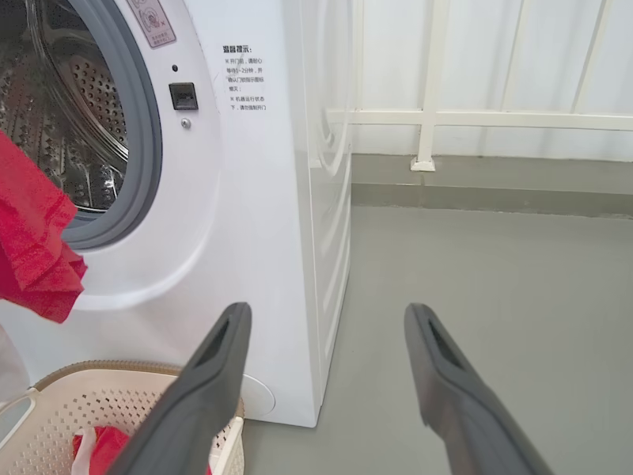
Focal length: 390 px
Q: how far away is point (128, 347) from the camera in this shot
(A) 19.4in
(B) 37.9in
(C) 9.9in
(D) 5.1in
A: (A)
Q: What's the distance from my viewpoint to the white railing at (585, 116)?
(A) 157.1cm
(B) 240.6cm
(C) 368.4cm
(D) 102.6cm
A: (D)
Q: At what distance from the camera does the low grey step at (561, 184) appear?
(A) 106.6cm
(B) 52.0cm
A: (A)
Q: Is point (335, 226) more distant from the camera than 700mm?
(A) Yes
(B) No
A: (B)
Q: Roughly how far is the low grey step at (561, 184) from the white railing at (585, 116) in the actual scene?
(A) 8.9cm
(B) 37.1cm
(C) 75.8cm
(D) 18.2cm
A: (D)
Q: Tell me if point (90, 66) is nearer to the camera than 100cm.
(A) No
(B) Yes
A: (B)
